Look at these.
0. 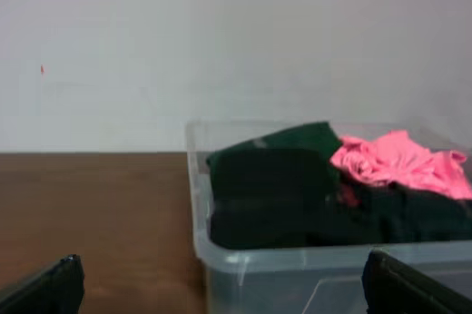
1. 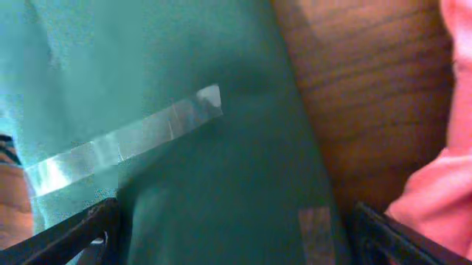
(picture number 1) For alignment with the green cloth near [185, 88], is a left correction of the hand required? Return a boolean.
True
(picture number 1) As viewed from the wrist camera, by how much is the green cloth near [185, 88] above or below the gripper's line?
0.047 m up
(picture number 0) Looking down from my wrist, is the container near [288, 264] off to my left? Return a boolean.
False
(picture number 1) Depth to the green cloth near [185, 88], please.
0.097 m
